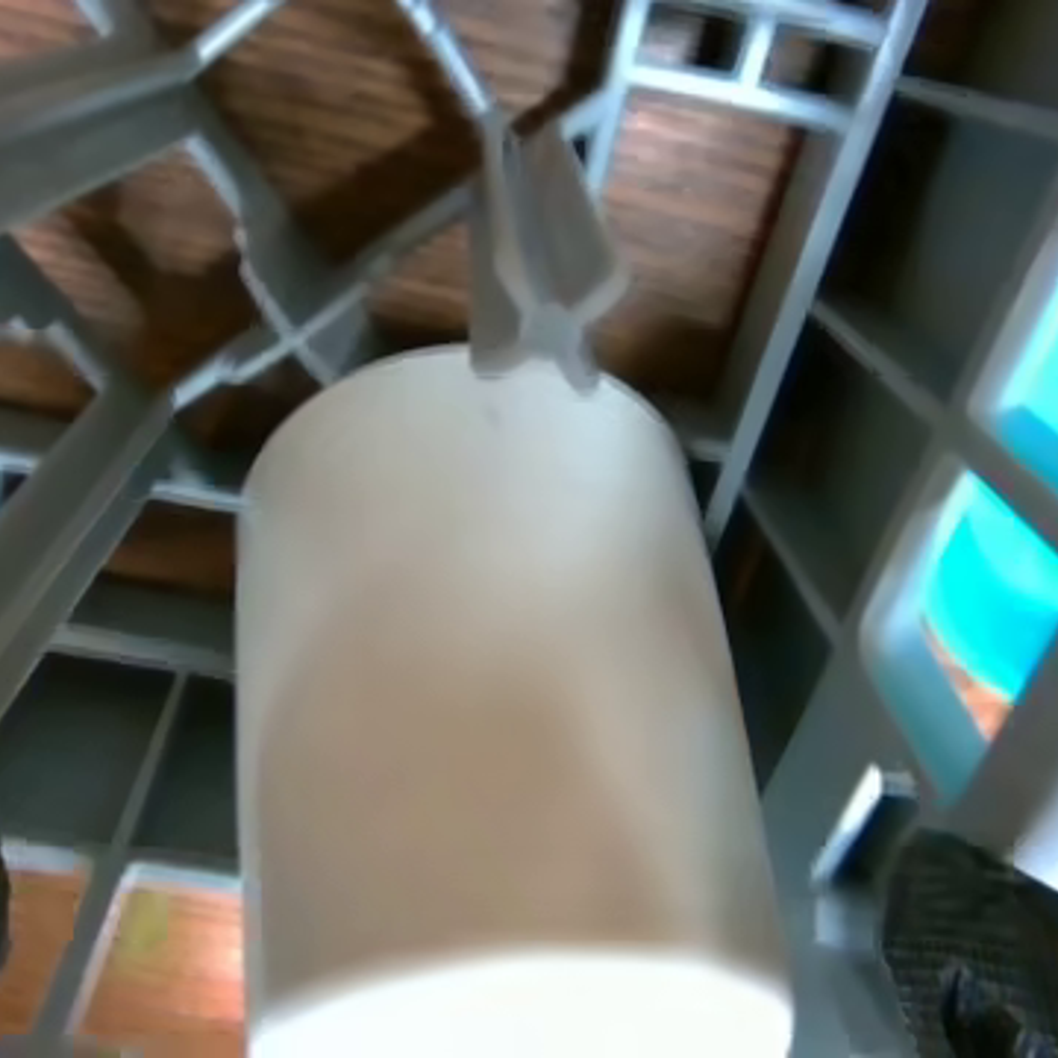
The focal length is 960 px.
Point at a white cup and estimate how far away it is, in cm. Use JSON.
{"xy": [495, 677], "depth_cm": 10.1}
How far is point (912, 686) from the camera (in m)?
0.115
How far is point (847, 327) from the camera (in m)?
0.135
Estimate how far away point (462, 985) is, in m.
0.085
